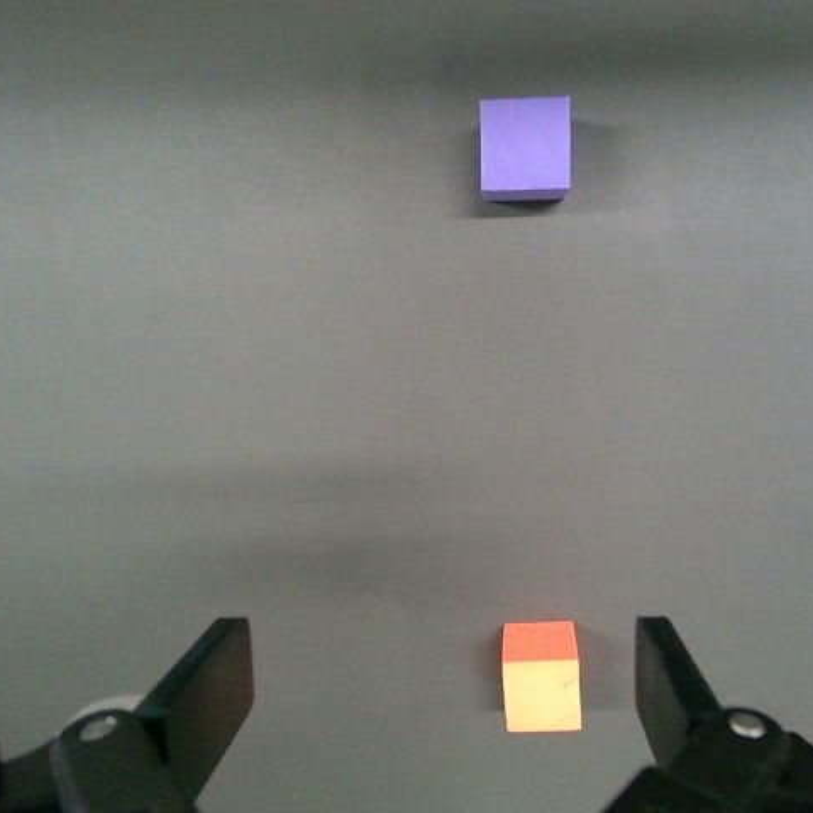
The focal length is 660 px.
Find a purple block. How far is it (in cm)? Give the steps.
Position in the image: (524, 131)
Edges: (481, 149), (569, 149)
Size in pixels = 569 - 481 = 88 px
Actual size ≈ 6.0 cm
Distance from the camera = focal length × actual size / size in pixels = 660 × 6.0 / 88 = 45.0 cm
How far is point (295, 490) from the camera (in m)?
0.558
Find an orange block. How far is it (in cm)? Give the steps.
Position in the image: (542, 698)
Edges: (538, 622), (543, 730)
Size in pixels = √((543 - 538)² + (730 - 622)²) = 108 px
Actual size ≈ 8.3 cm
Distance from the camera = focal length × actual size / size in pixels = 660 × 8.3 / 108 = 50.7 cm
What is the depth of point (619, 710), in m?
0.573
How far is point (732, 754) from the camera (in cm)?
9.8
